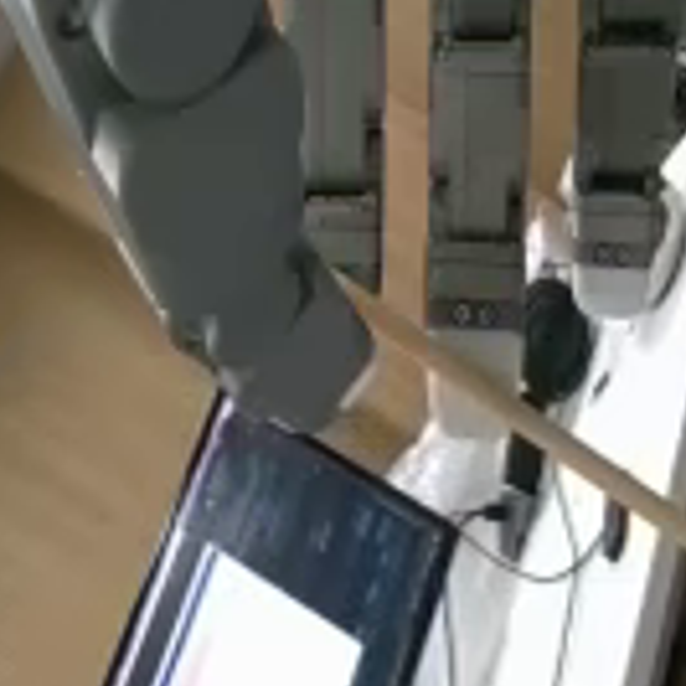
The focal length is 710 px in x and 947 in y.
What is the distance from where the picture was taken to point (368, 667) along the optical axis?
828 mm

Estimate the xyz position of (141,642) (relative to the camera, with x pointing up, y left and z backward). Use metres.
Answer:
(-0.261, 0.231, -0.880)

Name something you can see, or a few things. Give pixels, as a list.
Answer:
- wooden chopstick [621,487]

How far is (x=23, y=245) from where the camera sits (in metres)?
2.63

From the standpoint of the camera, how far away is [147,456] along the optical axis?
253.3cm

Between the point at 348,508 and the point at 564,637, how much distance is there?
314 mm

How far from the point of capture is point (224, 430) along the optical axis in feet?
2.97

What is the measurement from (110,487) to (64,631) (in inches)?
14.07

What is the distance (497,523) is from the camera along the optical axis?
947 millimetres

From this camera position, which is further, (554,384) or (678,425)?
(554,384)

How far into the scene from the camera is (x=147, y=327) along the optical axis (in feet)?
8.52

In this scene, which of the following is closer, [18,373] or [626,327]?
[626,327]

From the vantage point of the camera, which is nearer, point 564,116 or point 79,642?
point 79,642

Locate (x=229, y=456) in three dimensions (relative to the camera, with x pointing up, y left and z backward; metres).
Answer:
(-0.103, 0.136, -0.899)

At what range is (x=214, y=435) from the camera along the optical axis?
90.5 centimetres

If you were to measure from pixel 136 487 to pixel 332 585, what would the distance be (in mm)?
1802

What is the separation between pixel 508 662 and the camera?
0.75 meters

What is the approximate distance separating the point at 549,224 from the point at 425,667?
0.52 m
